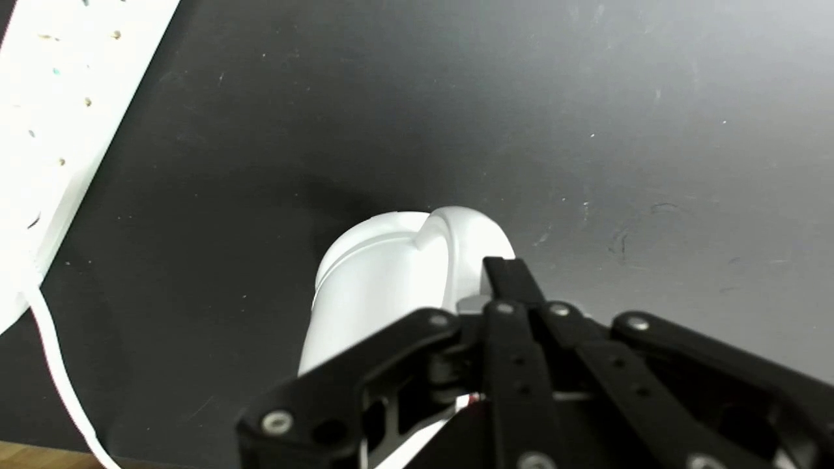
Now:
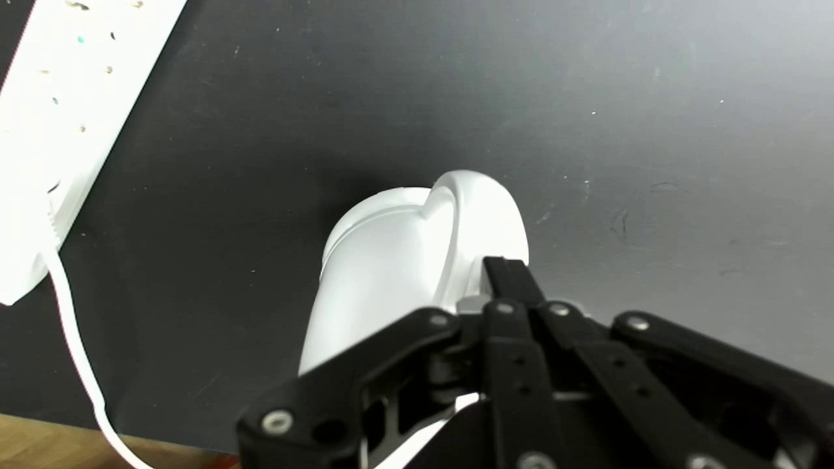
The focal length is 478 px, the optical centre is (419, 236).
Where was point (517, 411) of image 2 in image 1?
on the gripper
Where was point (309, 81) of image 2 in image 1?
[298, 107]
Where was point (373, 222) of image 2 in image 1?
[366, 251]
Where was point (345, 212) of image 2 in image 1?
[339, 236]
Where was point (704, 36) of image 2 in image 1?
[707, 56]
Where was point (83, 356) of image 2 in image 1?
[69, 392]
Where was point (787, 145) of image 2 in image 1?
[790, 165]
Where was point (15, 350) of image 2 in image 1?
out of view
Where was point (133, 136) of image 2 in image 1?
[115, 165]
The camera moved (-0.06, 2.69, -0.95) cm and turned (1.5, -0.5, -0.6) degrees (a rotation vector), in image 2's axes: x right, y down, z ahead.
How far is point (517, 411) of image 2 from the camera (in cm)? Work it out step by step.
Same point in image 1: it moves with the camera, so can't triangulate
Depth by eye ≈ 8.2 cm
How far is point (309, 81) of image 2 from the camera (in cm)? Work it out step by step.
Same point in image 1: (298, 107)
Lens distortion: small
Without the rotation = (298, 107) rotated by (-1.5, 0.5, 0.6) degrees = (305, 119)
Shift in y = 119 − 81 = 38 px
Pixels from centre = 119 − 236 = -117 px
Depth = (focal length × move down − pixels from centre × move ahead) / shift = (478 × 2.69 − (-117) × (-0.95)) / 38 = (1285.82 − 111.15) / 38 = 1174.67 / 38 = 30.9 cm
